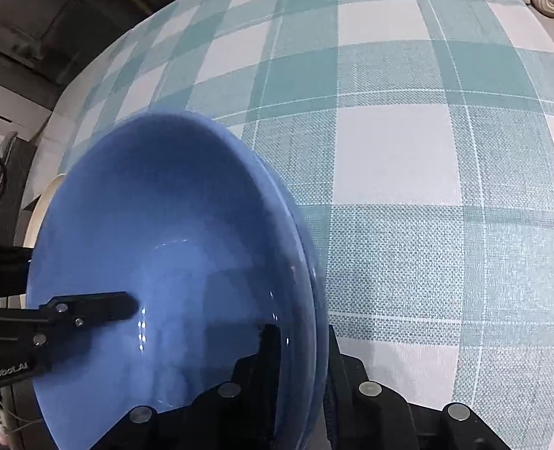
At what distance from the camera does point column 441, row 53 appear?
~16.5 cm
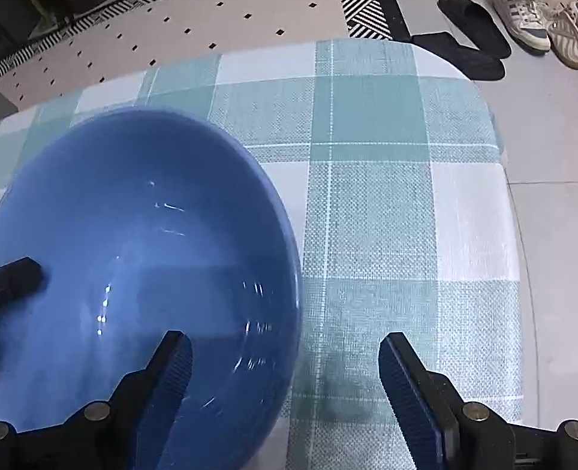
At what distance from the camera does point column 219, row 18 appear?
~97.9 cm
